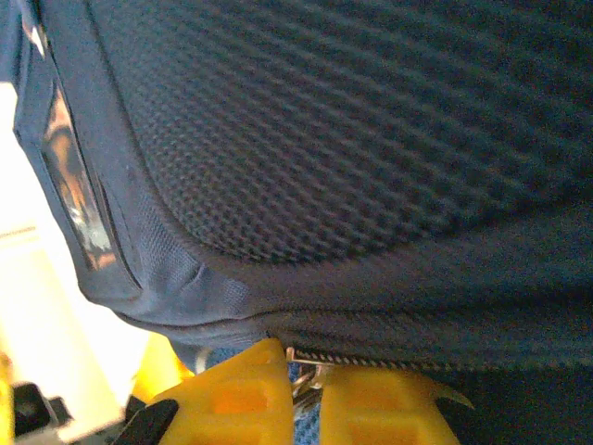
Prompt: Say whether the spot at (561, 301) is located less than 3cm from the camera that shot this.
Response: No

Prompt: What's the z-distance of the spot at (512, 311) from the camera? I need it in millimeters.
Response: 62mm or so.

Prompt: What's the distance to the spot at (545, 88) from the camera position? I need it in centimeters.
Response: Around 5.3cm.

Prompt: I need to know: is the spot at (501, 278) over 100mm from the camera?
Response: No

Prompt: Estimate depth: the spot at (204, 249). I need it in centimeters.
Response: Somewhere near 10.5cm.

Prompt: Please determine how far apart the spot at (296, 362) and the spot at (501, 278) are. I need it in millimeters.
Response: Approximately 43mm.

